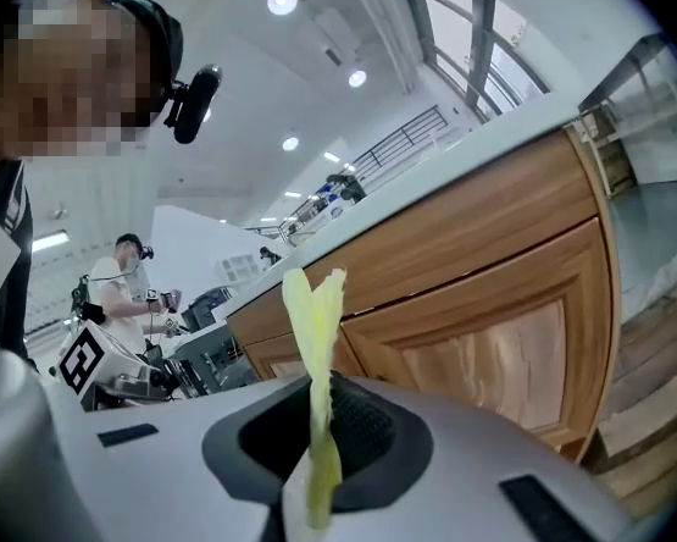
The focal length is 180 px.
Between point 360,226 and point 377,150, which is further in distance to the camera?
point 377,150

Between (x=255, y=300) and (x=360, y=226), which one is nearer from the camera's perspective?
(x=360, y=226)

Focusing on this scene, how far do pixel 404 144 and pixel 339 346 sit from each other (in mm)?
6111

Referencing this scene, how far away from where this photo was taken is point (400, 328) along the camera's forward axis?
177 millimetres

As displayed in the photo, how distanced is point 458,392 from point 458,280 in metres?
0.14

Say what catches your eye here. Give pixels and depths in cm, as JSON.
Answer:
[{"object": "cloth", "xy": [314, 331], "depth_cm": 9.3}]

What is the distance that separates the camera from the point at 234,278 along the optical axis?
370.9cm

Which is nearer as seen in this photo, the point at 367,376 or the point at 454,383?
the point at 454,383

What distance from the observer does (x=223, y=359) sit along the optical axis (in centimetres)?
120.1

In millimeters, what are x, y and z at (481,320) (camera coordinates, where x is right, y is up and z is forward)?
(129, -43, 141)

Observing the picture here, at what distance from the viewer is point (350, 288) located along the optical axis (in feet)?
0.64

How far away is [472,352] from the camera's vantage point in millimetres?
153

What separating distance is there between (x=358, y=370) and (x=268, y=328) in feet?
0.53

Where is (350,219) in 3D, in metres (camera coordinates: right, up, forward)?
(0.012, 0.049, 0.172)

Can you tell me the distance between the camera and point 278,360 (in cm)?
30.5

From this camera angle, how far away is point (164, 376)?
1.80 meters

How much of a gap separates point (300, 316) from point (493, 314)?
0.16m

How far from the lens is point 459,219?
0.13 meters
